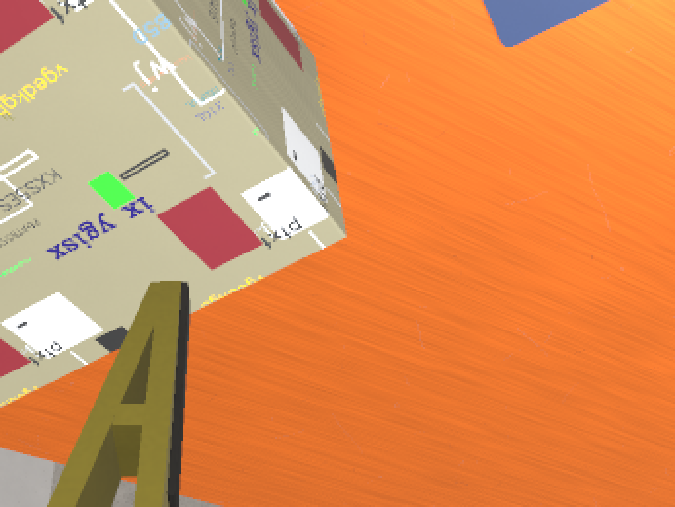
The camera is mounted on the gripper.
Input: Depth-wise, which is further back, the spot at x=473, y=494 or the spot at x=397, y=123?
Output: The spot at x=473, y=494 is deeper.
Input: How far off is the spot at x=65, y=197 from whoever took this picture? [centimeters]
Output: It's 20.4cm away.
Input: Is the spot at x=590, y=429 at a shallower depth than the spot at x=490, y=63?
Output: No.
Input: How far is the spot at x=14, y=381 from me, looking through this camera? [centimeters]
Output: 24.7cm or so.
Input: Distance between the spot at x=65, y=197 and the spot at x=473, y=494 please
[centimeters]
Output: About 32.9cm, straight-line.
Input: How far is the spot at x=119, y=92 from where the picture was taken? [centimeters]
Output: Looks like 18.6cm.
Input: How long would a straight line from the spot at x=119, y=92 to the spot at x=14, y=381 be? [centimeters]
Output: Around 10.2cm.
